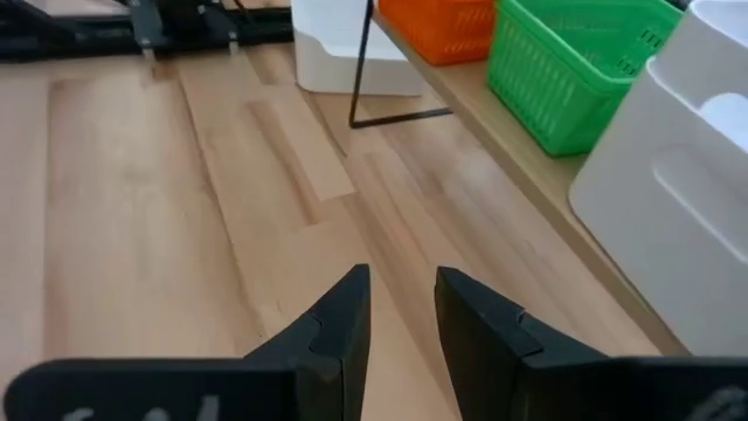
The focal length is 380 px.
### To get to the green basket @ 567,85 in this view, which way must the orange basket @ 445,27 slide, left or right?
Right.

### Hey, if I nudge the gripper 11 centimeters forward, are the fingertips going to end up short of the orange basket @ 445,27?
Yes.

